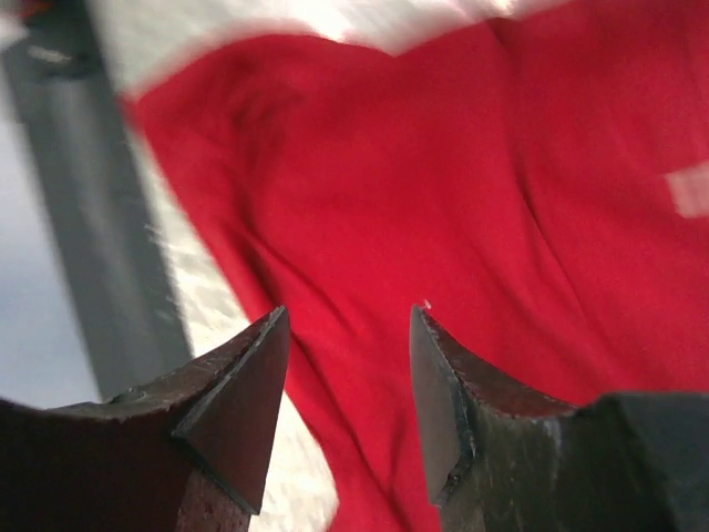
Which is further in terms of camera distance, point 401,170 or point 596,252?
point 401,170

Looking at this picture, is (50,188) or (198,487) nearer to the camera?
(198,487)

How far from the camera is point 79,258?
1.312 ft

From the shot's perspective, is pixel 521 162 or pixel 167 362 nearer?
pixel 521 162

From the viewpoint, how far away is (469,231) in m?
0.279

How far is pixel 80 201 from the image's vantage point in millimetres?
390

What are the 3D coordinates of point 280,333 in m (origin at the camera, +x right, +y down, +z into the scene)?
(-0.026, 0.022, 0.135)

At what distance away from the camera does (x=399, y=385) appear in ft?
1.044

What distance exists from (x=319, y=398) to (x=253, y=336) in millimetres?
239

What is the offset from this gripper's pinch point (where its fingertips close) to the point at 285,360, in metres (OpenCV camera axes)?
(-0.020, 0.013, -0.006)

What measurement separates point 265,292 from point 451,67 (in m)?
0.209

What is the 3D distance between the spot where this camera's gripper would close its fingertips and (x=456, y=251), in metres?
0.157

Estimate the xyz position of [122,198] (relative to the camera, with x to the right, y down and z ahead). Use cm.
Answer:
(-21.1, -5.7, 37.9)

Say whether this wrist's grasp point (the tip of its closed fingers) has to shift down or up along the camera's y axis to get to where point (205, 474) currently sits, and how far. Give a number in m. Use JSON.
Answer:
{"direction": "down", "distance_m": 0.018}

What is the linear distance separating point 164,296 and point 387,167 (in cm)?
23.0

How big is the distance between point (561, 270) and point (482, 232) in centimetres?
5.2

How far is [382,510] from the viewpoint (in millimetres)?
331

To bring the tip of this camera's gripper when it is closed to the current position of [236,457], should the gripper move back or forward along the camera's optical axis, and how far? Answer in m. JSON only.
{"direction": "back", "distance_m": 0.059}

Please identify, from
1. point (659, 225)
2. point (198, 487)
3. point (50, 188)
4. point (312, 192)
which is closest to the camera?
point (198, 487)

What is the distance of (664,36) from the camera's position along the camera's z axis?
24.6 cm

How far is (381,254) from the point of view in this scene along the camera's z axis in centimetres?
31.1

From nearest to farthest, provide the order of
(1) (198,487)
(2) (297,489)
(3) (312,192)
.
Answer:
(1) (198,487) → (3) (312,192) → (2) (297,489)

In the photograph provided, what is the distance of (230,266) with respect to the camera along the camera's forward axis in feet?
1.152

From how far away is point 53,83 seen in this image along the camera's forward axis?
380mm

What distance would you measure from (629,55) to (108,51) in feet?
1.281

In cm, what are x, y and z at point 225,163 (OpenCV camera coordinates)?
(-10.7, -7.8, 33.8)

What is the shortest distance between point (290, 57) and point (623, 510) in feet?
1.088
